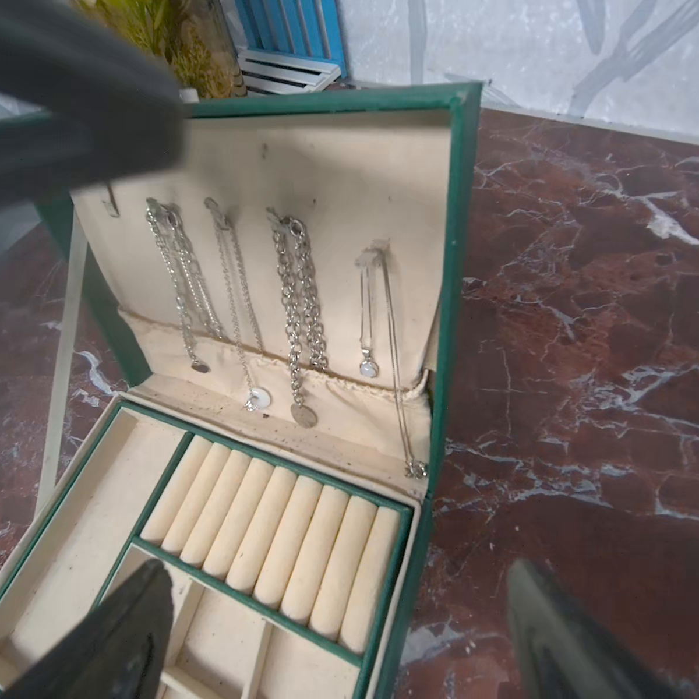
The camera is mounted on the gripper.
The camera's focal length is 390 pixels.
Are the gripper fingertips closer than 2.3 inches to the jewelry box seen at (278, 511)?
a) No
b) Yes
a)

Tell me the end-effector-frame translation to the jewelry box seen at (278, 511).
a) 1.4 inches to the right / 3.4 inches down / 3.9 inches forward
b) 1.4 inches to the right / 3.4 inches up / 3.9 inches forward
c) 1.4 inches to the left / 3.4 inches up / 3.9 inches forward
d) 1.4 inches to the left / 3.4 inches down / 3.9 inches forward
d)

